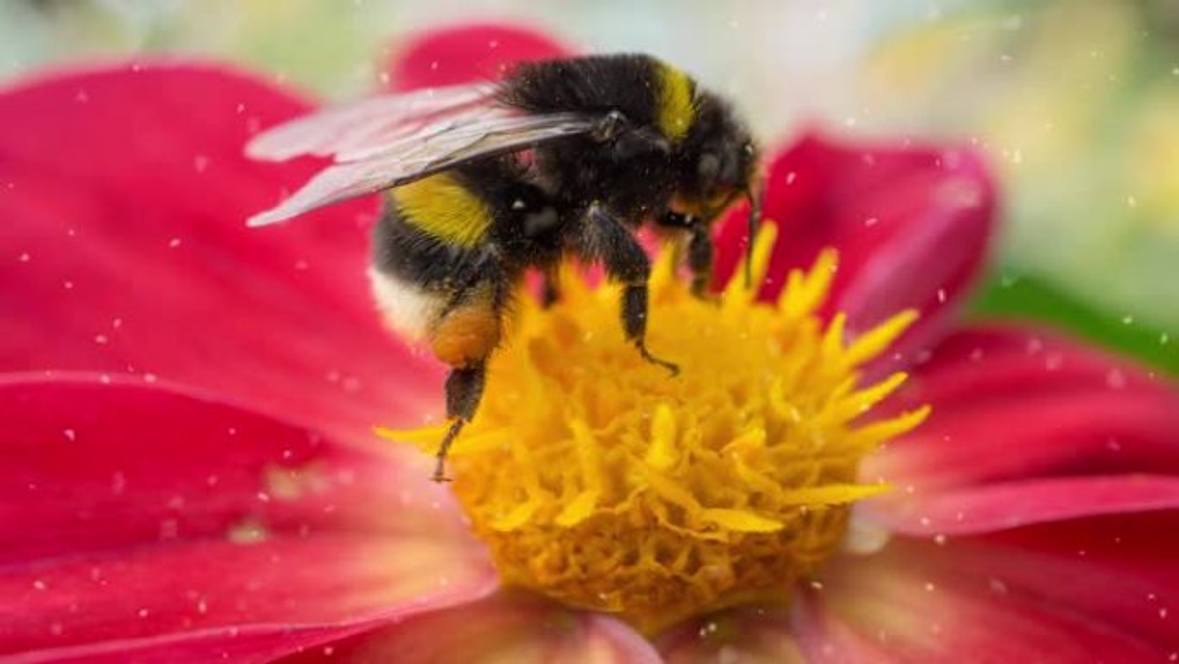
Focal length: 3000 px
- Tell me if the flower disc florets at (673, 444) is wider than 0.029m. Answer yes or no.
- no
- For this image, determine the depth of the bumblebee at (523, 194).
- 0.111m
